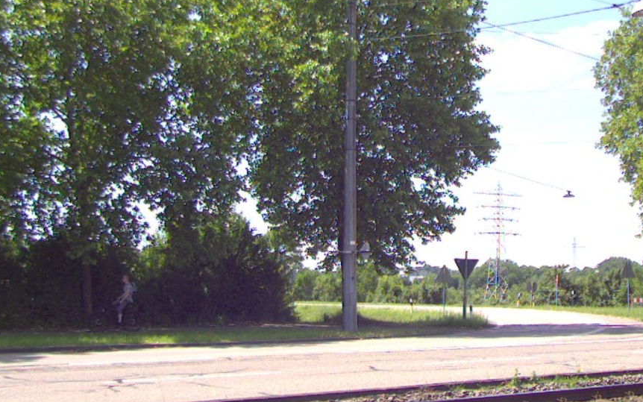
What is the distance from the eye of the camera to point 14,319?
2526cm

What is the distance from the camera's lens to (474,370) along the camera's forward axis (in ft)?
38.4

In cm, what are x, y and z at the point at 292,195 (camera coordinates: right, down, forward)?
(-125, -21, 3250)

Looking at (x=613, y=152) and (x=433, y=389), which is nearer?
(x=433, y=389)

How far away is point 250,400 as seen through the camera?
8.36m

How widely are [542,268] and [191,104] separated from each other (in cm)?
5118

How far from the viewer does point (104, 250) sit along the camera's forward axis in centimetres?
2812

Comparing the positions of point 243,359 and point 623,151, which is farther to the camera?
point 623,151

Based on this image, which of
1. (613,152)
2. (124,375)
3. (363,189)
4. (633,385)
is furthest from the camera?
(613,152)

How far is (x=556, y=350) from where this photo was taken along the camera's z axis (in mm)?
15387

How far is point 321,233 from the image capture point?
29.6 m

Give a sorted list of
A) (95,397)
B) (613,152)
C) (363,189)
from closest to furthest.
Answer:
1. (95,397)
2. (363,189)
3. (613,152)

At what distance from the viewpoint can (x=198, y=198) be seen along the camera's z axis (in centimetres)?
2549

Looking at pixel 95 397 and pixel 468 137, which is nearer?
pixel 95 397

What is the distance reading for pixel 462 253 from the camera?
3454cm

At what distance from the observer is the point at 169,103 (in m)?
31.4

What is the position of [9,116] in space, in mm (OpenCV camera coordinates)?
(-10840, -2775, 26594)

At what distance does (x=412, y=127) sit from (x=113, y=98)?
11.5m

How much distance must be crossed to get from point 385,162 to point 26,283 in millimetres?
15801

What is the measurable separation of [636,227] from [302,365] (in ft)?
102

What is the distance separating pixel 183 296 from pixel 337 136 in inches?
349

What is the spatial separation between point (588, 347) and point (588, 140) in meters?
30.2

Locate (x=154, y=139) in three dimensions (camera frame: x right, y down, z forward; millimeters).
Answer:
(-5764, -2013, 26250)
